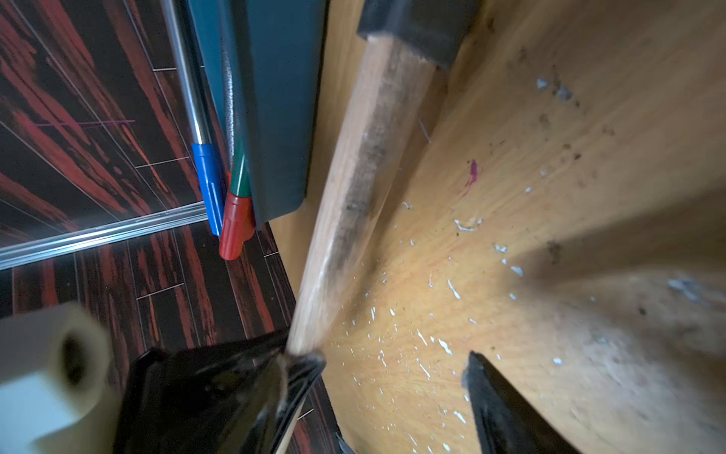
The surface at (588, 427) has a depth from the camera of 3.8 inches.
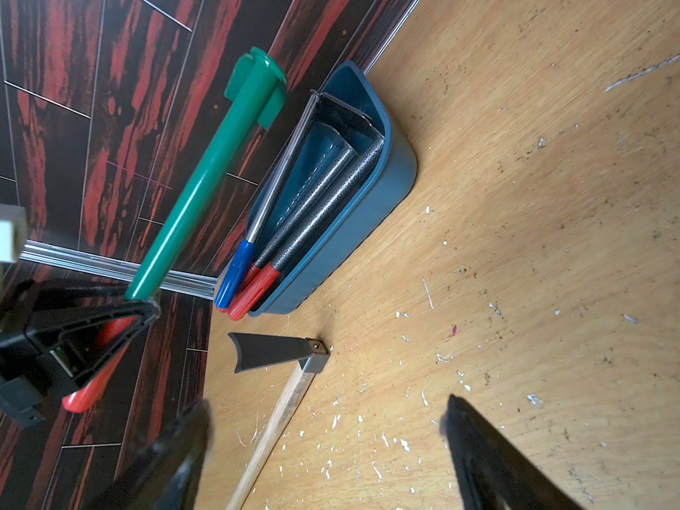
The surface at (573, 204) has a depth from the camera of 8.7 inches.
